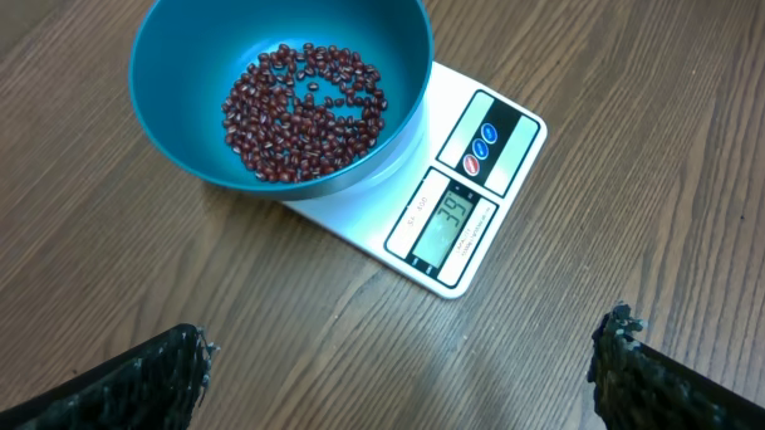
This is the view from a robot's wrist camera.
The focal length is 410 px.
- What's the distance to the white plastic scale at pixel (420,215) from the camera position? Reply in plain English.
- About 0.28 m.
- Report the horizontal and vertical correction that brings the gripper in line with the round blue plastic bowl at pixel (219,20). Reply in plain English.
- Just 0.12 m left and 0.06 m up.
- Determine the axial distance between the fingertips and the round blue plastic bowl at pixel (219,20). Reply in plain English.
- 0.22 m or so.
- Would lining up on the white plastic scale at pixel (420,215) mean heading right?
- Yes
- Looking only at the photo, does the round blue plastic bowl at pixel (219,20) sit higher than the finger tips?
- Yes.
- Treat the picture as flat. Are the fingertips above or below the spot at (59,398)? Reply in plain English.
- In the picture, the fingertips are above the spot at (59,398).
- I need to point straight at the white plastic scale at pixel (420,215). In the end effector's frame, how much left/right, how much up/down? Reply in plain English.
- Go 0.01 m right and 0.06 m down.
